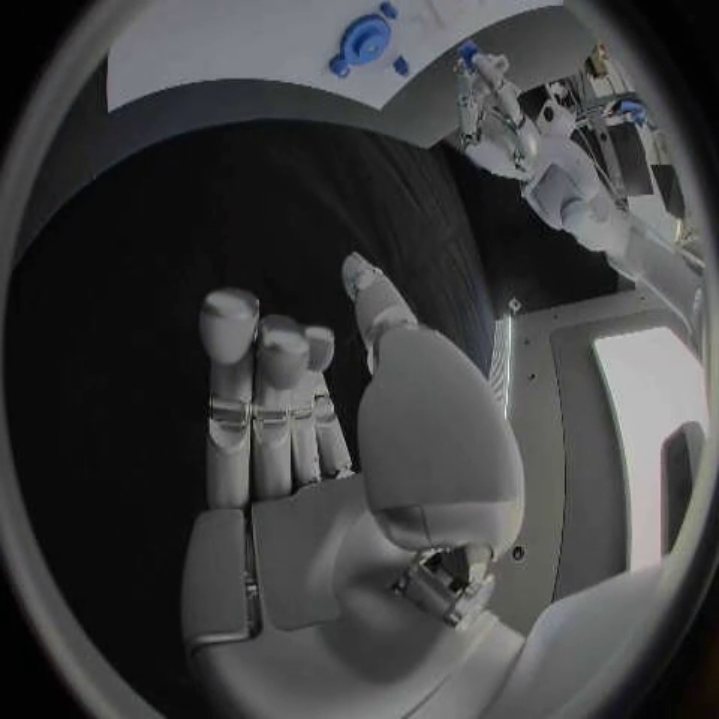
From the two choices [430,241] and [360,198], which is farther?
[430,241]

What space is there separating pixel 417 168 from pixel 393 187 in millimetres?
522

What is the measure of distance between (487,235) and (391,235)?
2.166m

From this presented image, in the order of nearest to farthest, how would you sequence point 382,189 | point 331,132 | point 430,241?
point 331,132 < point 382,189 < point 430,241

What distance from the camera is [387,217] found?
38.76 inches

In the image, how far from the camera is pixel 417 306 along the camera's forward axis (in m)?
1.140

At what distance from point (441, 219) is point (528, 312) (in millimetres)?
2083

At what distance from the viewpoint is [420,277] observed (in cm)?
118.5

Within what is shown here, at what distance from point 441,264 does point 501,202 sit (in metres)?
1.655

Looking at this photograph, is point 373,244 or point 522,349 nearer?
point 373,244

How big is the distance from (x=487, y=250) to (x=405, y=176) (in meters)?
1.902

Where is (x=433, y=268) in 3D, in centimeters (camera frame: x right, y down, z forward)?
(57.4, -51.4, 132.1)

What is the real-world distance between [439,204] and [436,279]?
0.686 metres

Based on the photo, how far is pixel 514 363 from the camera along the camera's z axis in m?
2.090

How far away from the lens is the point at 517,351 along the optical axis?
214.3cm

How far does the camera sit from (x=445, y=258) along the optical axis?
1479 millimetres

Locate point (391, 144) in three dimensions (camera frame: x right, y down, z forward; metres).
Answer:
(0.265, -1.181, 1.076)

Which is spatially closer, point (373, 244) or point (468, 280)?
point (373, 244)

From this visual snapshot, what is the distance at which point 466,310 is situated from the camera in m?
1.744

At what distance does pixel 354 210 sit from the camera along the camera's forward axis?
2.707 ft

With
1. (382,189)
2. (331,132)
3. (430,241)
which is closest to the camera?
(331,132)

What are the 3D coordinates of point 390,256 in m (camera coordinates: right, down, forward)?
(0.192, -0.423, 0.985)

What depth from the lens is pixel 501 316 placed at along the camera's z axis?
8.679 ft
